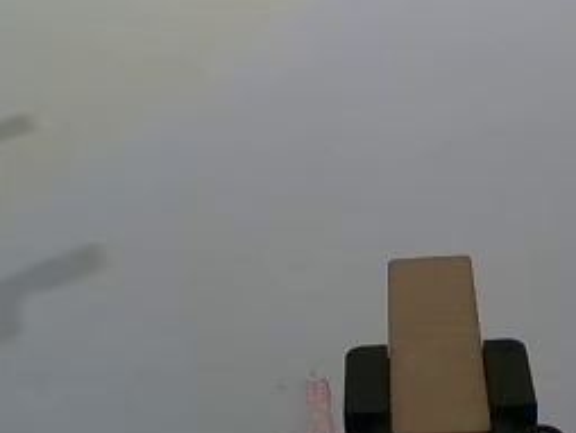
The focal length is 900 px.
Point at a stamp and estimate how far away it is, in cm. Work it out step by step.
Pixel: (438, 375)
Edges: (391, 397), (486, 391)
Size in the image = √((486 − 391)² + (397 − 391)²) = 95 px
True size ≈ 1.7 cm
Distance = focal length × true size ÷ size in the image = 900 × 1.7 ÷ 95 = 16.1 cm
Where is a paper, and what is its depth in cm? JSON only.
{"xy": [481, 119], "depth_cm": 30.6}
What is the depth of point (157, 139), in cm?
30.2
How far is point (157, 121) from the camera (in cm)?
31.1
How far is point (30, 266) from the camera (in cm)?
25.7
